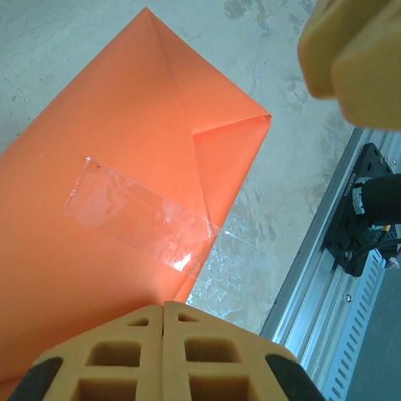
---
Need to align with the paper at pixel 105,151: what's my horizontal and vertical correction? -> Left: 1.7 cm, up: 4.3 cm
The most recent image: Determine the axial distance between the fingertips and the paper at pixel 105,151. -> 2.0 cm
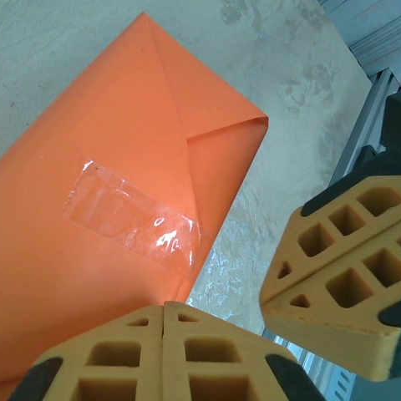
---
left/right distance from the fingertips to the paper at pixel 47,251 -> Left: 2.9 cm
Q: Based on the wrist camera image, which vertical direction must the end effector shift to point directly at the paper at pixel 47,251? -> Up
